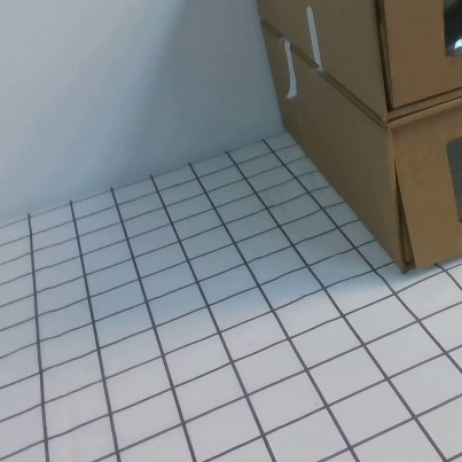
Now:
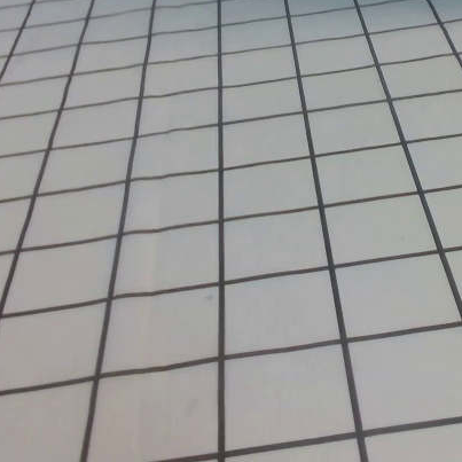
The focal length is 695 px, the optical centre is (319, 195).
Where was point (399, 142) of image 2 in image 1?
[260, 435]
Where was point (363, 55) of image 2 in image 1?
[220, 354]
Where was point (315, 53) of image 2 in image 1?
[182, 360]
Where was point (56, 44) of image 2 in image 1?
out of view
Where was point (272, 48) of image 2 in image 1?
[146, 363]
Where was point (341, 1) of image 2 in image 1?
[194, 303]
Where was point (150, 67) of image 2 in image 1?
[48, 405]
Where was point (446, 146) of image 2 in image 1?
[294, 430]
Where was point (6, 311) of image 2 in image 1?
out of view
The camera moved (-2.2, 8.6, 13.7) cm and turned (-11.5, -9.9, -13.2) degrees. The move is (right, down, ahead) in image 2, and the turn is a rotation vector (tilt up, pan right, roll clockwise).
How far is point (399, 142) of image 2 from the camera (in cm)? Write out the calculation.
In image 1: (260, 435)
Lens distortion: small
Corrected for the turn = (260, 435) rotated by (11.5, 9.9, 13.2) degrees = (345, 282)
Parallax in y = 282 − 142 = 140 px
Pixels from centre = 282 − 195 = 87 px
Depth = (focal length × move down − pixels from centre × move ahead) / parallax = (695 × 8.6 − 87 × 13.7) / 140 = (5977 − 1191.9) / 140 = 4785.1 / 140 = 34.2 cm
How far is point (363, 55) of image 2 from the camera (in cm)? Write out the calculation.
In image 1: (220, 354)
Lens distortion: small
Corrected for the turn = (220, 354) rotated by (11.5, 9.9, 13.2) degrees = (324, 199)
Parallax in y = 199 − 55 = 144 px
Pixels from centre = 199 − 195 = 4 px
Depth = (focal length × move down − pixels from centre × move ahead) / parallax = (695 × 8.6 − 4 × 13.7) / 144 = (5977 − 54.8) / 144 = 5922.2 / 144 = 41.1 cm
